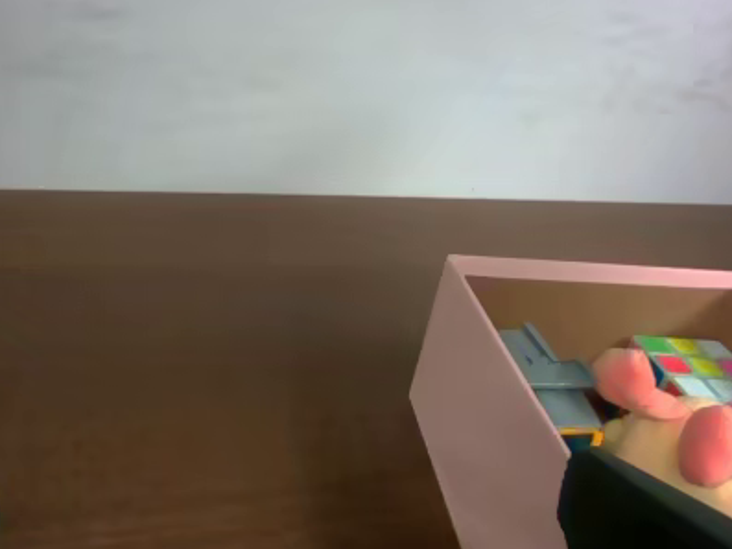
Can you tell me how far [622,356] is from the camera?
290 mm

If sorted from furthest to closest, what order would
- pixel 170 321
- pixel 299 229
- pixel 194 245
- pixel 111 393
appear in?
pixel 299 229
pixel 194 245
pixel 170 321
pixel 111 393

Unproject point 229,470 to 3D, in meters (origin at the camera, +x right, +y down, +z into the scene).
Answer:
(-0.072, 0.103, 0.307)

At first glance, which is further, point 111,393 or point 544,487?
point 111,393

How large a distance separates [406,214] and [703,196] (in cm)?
41.9

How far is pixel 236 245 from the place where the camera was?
516 mm

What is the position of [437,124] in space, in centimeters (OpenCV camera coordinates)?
(7.3, -15.8, 64.3)

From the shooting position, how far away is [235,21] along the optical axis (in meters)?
0.527

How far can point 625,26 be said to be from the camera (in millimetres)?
655

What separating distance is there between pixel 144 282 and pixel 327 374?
0.538 ft

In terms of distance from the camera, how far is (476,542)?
0.280 m

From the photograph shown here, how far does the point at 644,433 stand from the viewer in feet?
0.918

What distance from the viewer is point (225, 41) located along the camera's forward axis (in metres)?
0.533

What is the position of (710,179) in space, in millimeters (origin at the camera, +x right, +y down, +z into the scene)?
(422, -118, 799)

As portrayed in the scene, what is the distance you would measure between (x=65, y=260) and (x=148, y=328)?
115mm

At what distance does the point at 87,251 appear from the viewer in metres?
0.464

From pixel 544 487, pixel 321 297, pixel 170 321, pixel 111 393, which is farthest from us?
pixel 321 297

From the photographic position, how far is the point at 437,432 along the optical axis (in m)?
0.327

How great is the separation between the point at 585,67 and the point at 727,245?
24.6cm

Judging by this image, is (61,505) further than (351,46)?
No

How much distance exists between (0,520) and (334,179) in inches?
18.09

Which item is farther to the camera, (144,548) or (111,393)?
(111,393)

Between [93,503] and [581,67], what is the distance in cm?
62.3
